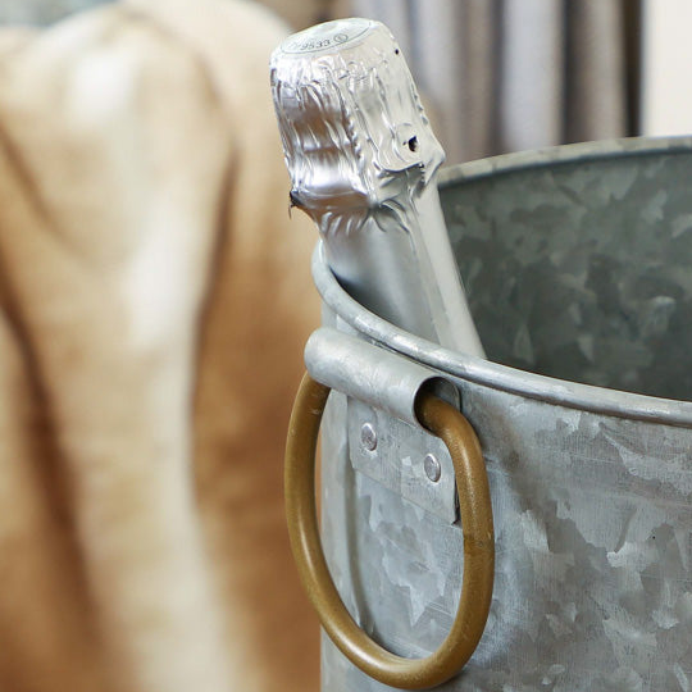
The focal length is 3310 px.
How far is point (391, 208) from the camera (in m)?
0.794
